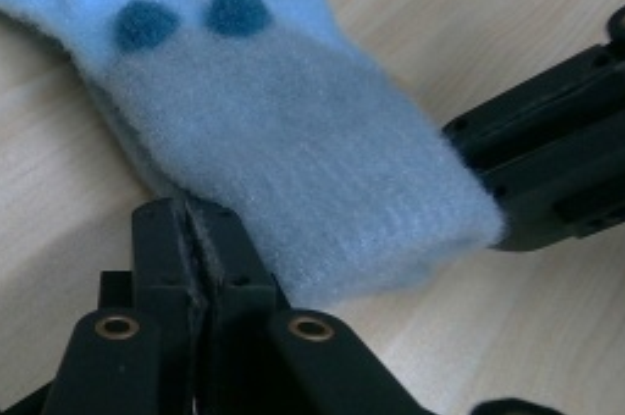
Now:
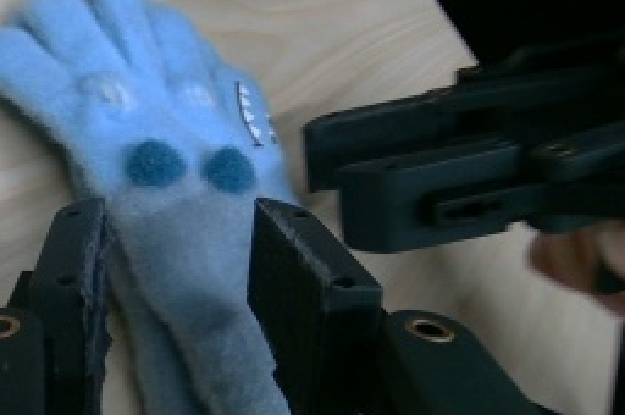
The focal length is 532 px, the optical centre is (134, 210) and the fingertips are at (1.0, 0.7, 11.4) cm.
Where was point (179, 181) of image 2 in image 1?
[172, 36]
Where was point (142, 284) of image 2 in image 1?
[154, 154]
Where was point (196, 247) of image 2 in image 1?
[211, 105]
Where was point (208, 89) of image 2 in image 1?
out of view
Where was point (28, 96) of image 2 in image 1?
out of view
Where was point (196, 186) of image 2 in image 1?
[196, 38]
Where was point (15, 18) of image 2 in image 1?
out of view
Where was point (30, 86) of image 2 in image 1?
out of view
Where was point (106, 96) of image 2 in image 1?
out of view
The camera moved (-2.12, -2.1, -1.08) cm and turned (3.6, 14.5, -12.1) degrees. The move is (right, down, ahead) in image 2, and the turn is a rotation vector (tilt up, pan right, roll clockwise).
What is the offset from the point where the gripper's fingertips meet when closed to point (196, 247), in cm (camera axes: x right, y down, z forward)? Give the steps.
Match in image 1: (211, 105)
Lens distortion: small
With the camera's turn undone = (211, 105) rotated by (-3.6, -14.5, 12.1) degrees = (93, 144)
Parallax in x = 93 - 196 = -103 px
Pixels from centre = 93 - 134 = -41 px
Depth = (focal length * move right - pixels from centre * move ahead) / parallax = (532 * (-2.12) - (-41) * (-1.08)) / (-103) = (-1127.84 - 44.28) / (-103) = -1172.12 / (-103) = 11.4 cm
Right of the camera = (x - centre x) * depth / focal length = (196 - 134) * 11.4 / 532 = 1.3 cm
Down from the camera = (y - centre y) * depth / focal length = (247 - 210) * 11.4 / 532 = 0.8 cm
Offset = (right, down, depth) - fingertips = (1.3, 0.8, 11.4) - (1.0, 0.7, 11.4) = (0.3, 0.1, 0.0) cm
Between the fingers? yes
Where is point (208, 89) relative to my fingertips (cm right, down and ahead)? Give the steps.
Match in image 1: out of view, so can't triangulate
Depth: about 15.1 cm
Right of the camera = (x - centre x) * depth / focal length = (208 - 134) * 15.1 / 532 = 2.1 cm
Down from the camera = (y - centre y) * depth / focal length = (89 - 210) * 15.1 / 532 = -3.4 cm
Offset = (right, down, depth) - fingertips = (2.1, -3.4, 15.1) - (1.0, 0.7, 11.4) = (1.1, -4.1, 3.7) cm
Between the fingers? no
